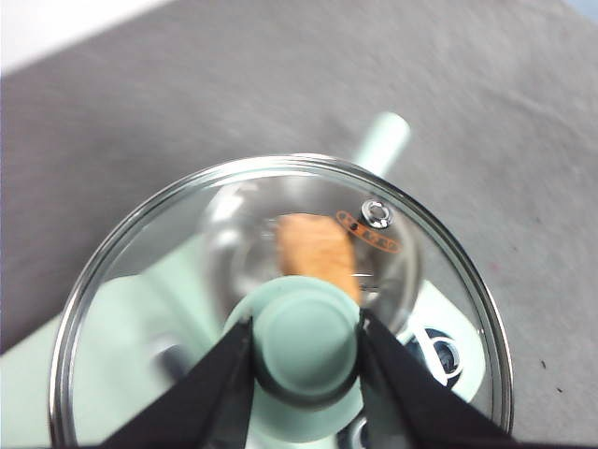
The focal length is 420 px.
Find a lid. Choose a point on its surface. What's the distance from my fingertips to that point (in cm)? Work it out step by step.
Where the fingertips would meet: pixel (309, 327), depth ~ 12.3 cm
Lid: pixel (248, 233), depth ~ 17.5 cm
Forward = object depth - fingertip depth = 17.5 - 12.3 = 5.2 cm
Right of the fingertips ~ -2.5 cm
Down from the fingertips ~ -2.6 cm
Straight-line distance = sqrt(forward**2 + right**2 + down**2) = sqrt(5.2**2 + (-2.5)**2 + (-2.6)**2) = 6.3 cm
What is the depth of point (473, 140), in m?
0.530
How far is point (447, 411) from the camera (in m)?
0.073
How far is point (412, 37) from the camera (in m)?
0.590
